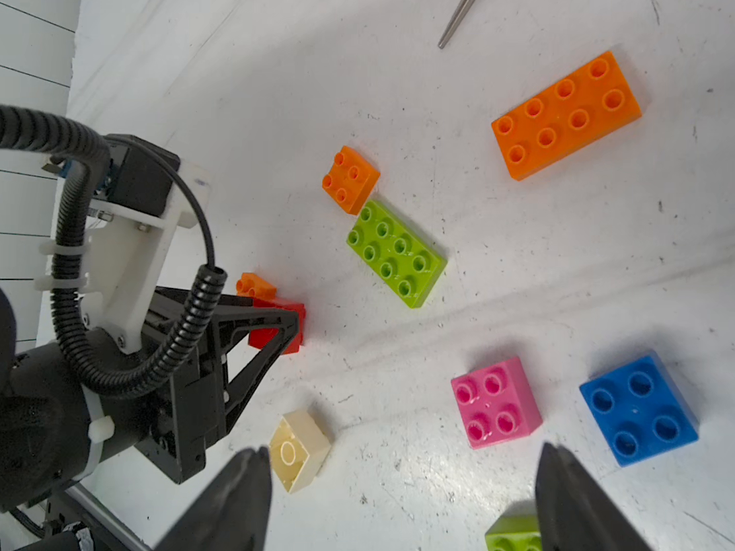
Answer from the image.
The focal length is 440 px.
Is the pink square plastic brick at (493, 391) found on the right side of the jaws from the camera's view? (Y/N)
Y.
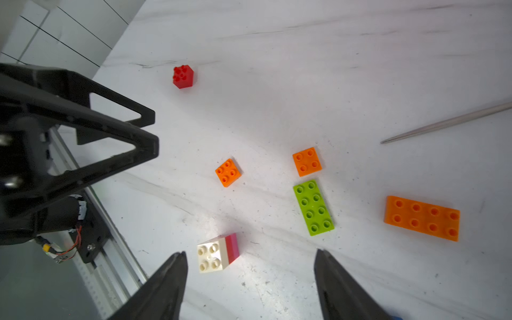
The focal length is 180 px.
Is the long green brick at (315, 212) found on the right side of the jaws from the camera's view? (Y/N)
Y.
